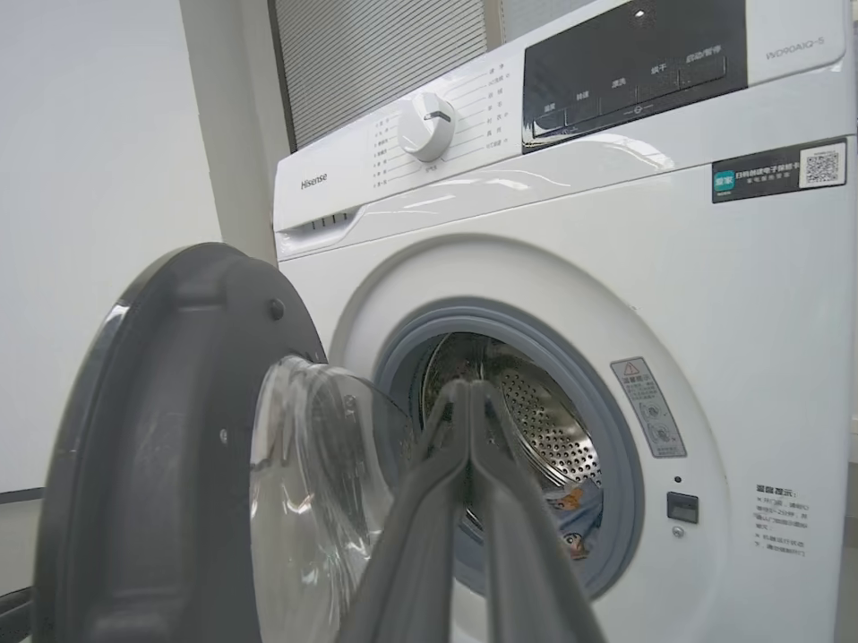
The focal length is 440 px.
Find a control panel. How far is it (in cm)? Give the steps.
Pixel: (635, 72)
Endpoints: (523, 93), (745, 27)
Span in the image = √((745 - 523)² + (93 - 27)²) = 232 px
Actual span ≈ 14.9 cm
Distance from the camera = focal length · actual span / span in the image = 440 · 14.9 / 232 = 28.3 cm
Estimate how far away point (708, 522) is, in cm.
32.2
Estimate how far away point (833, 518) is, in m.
0.262
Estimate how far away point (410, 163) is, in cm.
41.9
